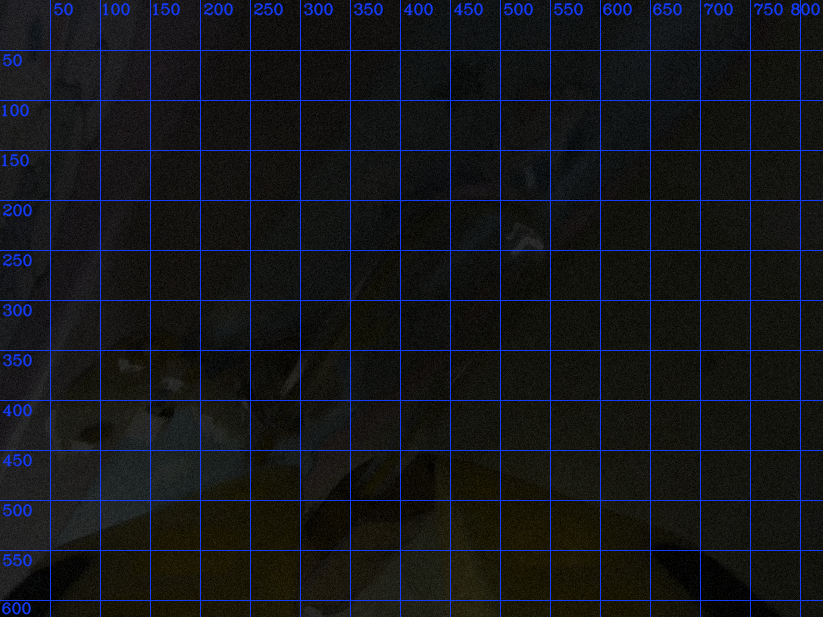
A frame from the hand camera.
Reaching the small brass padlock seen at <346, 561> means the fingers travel 0.4 centimetres left, 1.8 centimetres down and 0.1 centimetres forward.
